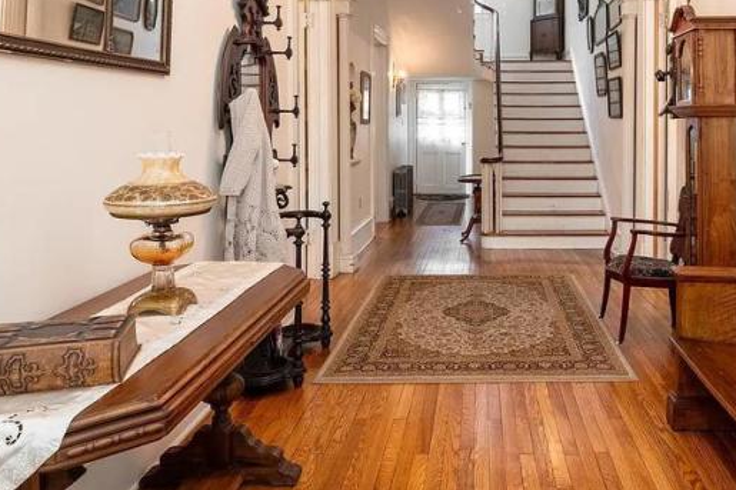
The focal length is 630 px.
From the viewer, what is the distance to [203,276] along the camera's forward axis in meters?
2.19

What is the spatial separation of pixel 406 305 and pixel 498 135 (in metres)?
3.79

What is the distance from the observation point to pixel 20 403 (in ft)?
4.17

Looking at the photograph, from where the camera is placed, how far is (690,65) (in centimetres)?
288

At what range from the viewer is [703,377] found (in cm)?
218

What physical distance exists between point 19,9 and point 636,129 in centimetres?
448

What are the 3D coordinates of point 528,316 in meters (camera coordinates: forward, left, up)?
(4.10, -1.06, -0.46)

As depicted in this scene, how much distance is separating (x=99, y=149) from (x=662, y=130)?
4192 millimetres

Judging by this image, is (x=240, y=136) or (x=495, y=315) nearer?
(x=240, y=136)

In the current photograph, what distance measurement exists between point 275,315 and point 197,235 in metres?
0.99

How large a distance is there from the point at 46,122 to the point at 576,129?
7.48 metres

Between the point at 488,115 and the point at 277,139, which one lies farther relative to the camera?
the point at 488,115

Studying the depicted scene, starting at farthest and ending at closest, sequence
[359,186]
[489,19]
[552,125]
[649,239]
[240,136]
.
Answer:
[489,19]
[552,125]
[359,186]
[649,239]
[240,136]

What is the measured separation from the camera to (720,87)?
2806 millimetres

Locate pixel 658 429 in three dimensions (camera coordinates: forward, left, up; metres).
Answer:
(2.55, -1.20, -0.75)

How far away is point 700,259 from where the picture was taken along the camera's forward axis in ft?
9.51

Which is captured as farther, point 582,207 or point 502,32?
point 502,32

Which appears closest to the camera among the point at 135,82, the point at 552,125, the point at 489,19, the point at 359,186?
the point at 135,82

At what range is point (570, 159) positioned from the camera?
7.67 metres

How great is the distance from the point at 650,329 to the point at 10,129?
11.3 feet

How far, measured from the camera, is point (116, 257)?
2.22m

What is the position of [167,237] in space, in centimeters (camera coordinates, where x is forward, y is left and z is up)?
(173, 50, 3)

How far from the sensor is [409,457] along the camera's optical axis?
2489 mm
